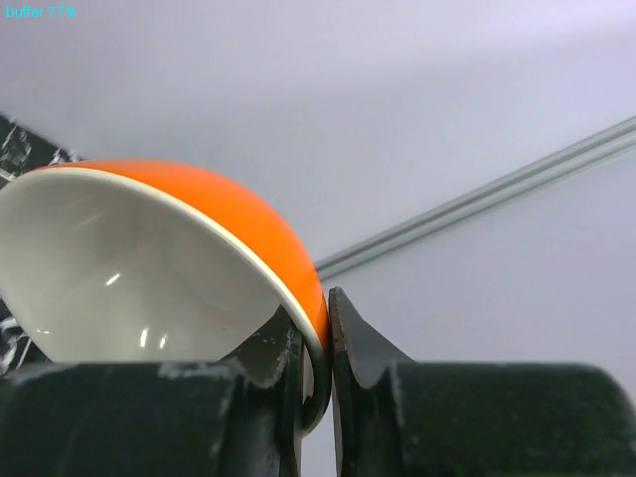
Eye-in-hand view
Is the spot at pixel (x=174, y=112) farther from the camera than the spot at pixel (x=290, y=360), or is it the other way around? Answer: the spot at pixel (x=174, y=112)
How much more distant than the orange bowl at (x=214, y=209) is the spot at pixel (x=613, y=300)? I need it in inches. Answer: 14.8 inches
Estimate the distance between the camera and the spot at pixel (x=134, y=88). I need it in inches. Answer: 14.9 inches
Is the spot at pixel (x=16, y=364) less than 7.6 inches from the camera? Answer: no
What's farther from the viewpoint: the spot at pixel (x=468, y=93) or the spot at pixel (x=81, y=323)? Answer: the spot at pixel (x=468, y=93)
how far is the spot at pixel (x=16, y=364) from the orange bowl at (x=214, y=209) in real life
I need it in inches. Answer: 12.4 inches
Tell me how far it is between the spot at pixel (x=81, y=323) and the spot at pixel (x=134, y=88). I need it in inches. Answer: 12.2 inches
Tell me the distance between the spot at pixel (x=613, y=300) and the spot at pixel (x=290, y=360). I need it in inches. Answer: 21.1 inches
